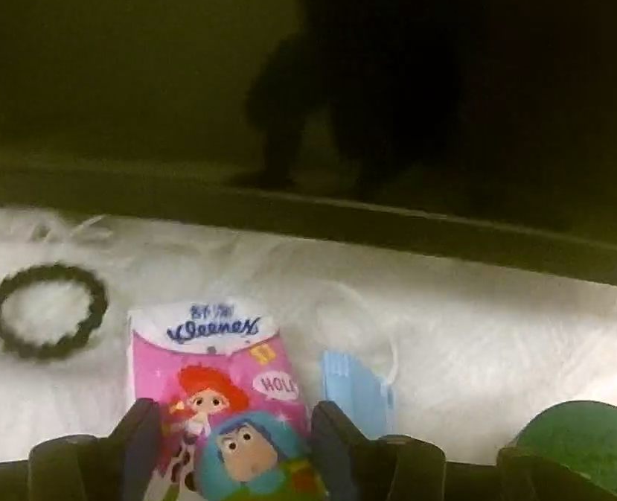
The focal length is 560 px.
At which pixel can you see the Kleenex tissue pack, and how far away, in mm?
[225,423], 131 mm

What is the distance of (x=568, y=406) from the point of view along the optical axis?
6.32 inches

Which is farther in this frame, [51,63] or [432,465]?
[51,63]

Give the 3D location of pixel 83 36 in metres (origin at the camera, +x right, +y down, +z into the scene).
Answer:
(-0.076, -0.077, 0.172)

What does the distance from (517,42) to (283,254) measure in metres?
0.144

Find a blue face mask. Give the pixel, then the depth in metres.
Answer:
[356,386], 0.173 metres

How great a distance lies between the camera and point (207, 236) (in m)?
0.254

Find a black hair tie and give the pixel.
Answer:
[48, 323]

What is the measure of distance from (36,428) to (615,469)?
0.185 m

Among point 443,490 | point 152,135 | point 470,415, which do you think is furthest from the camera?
point 470,415

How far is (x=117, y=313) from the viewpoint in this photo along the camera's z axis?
225mm

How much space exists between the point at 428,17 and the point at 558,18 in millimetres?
45

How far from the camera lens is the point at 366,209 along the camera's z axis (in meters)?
0.204

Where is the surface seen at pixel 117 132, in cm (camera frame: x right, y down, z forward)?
(-6.9, -4.4, 19.3)

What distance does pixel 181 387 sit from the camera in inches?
5.48

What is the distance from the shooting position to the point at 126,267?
24.2 centimetres

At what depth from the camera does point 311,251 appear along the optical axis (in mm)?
263

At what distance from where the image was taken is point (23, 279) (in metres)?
0.224

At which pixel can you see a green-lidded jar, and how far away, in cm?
(601, 464), 13.8 cm

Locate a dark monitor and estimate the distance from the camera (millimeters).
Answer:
(158, 14), 168 millimeters

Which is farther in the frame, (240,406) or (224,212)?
(224,212)

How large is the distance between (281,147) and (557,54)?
0.103m
